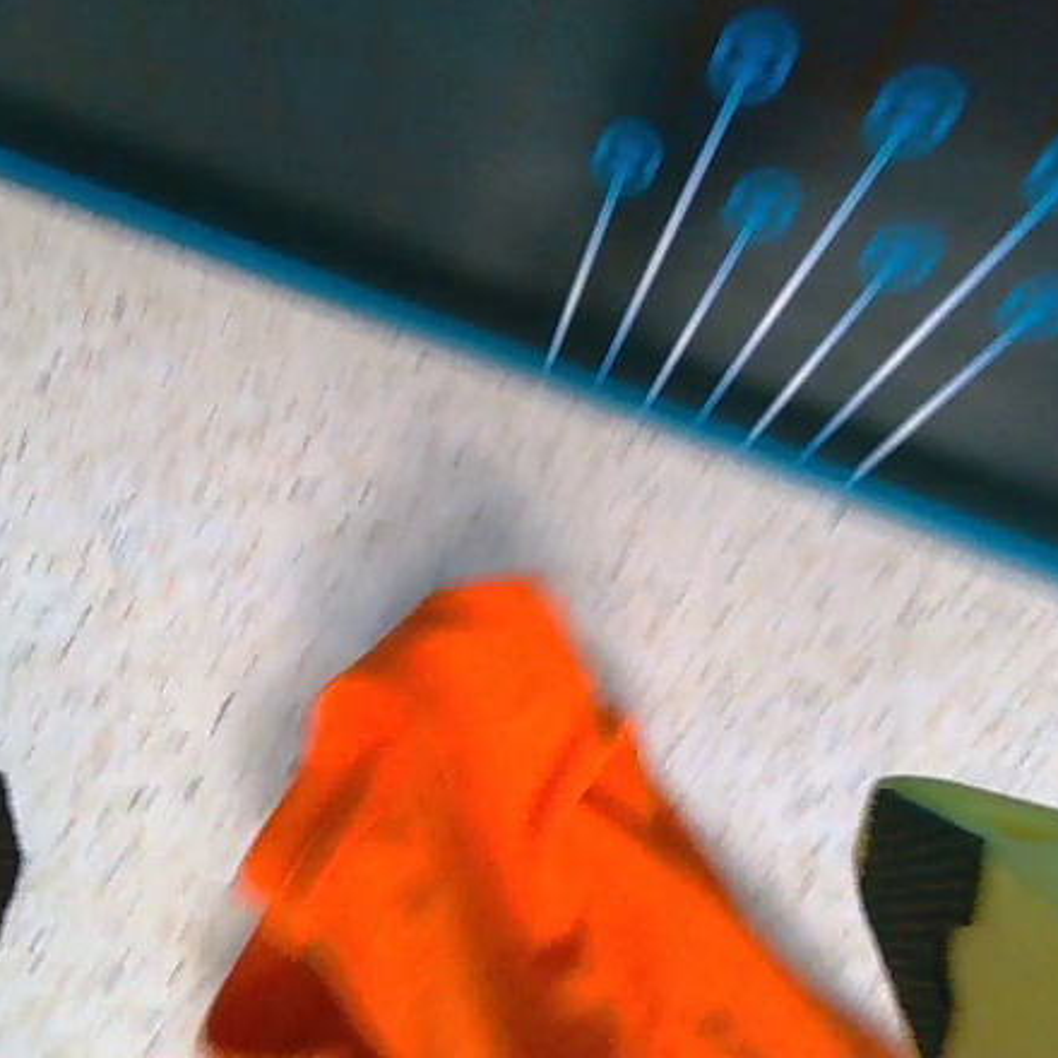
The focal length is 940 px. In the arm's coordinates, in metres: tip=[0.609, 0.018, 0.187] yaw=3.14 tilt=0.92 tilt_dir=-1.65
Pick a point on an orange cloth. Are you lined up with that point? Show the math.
Orange cloth: pixel (477, 878)
Where the gripper would land if it went straight down: (370, 881)
Gap right in the image: about 0.026 m
Gap up in the image: about 0.002 m
Image right, in the arm's axes = (cos(yaw), sin(yaw)) = (cos(3.14), sin(3.14)) = (-1.000, 0.002)
Image up, in the arm's axes = (-sin(yaw), cos(yaw)) = (-0.002, -1.000)
Move = gap right * image right + gap up * image up = 0.026 * (-1.000, 0.002) + 0.002 * (-0.002, -1.000) = (-0.026, -0.002) m
New position = tip + move = (0.609, 0.018) + (-0.026, -0.002) = (0.583, 0.016) m
Distance to move = sqrt((-0.026)^2 + (-0.002)^2) = 0.026 m
Lined up (within 0.02 m)? 0.026 >= 0.02, so no
